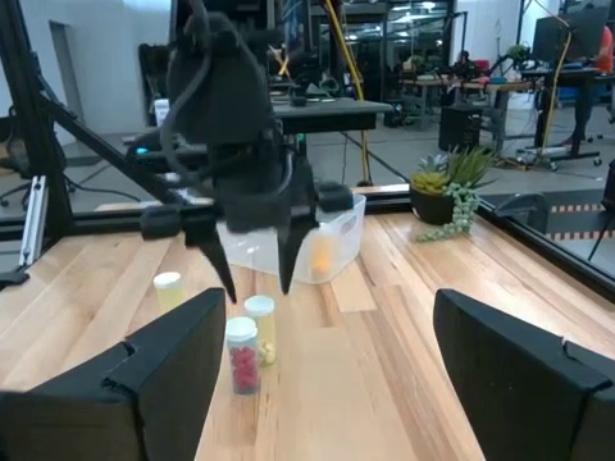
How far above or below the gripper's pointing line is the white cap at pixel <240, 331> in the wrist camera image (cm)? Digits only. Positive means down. 13.6
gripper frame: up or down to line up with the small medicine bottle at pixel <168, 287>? down
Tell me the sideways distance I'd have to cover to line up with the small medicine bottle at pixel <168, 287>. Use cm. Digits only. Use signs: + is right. -13.8
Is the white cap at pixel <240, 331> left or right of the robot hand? left
